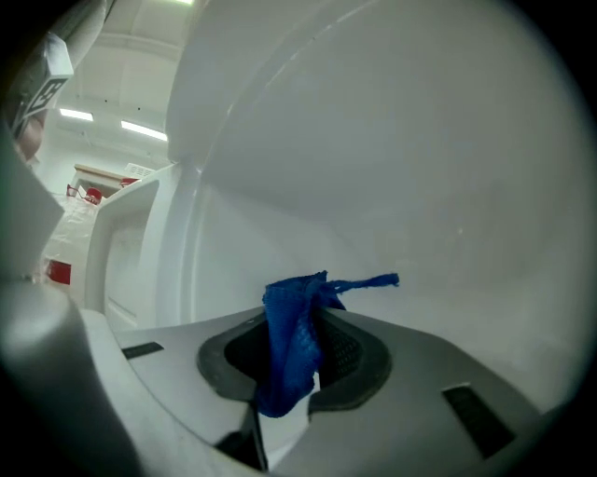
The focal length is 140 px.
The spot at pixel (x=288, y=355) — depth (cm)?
Approximately 7.6 centimetres.
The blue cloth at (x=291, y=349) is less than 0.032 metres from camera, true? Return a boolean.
False
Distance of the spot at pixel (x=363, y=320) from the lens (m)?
Around 0.073 metres.
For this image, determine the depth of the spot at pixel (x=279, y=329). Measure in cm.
7.8 centimetres from the camera.
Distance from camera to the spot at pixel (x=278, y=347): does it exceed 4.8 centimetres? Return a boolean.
True
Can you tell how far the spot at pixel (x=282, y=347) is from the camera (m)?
The camera is 0.078 metres from the spot at pixel (x=282, y=347).
